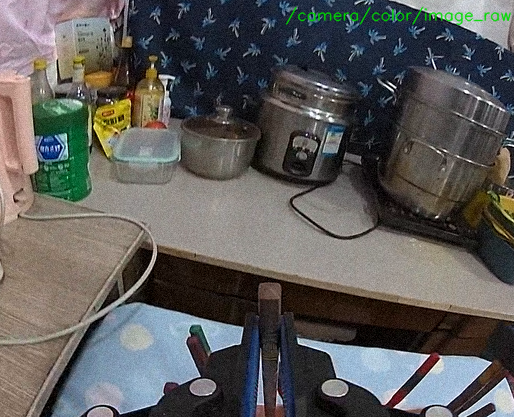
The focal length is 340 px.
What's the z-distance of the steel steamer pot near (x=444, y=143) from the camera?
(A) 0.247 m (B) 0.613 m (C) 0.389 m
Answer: B
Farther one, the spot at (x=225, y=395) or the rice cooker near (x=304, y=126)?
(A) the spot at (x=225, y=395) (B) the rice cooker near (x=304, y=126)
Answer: B
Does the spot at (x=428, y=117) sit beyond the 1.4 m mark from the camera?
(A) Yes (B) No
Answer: B
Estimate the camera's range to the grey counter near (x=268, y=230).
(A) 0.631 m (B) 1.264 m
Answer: A
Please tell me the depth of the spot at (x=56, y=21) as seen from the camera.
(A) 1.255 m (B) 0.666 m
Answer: B
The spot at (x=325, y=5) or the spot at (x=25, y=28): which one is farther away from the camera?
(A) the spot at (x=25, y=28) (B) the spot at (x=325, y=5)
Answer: B
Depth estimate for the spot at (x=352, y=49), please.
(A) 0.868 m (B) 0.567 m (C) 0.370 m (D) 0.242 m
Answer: A
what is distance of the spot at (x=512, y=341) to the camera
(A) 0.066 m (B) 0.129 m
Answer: B
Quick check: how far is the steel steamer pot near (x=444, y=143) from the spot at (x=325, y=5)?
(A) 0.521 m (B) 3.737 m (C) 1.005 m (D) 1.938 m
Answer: A
